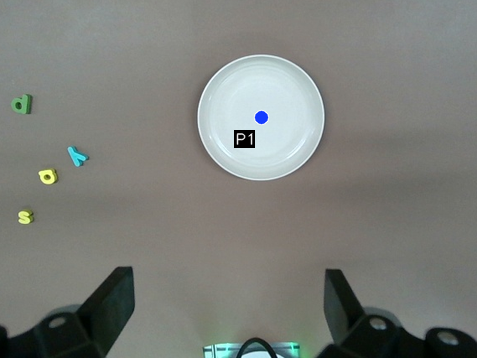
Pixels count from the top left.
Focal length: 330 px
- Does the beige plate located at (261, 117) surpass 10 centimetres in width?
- yes
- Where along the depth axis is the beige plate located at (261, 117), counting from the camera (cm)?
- about 52.6 centimetres
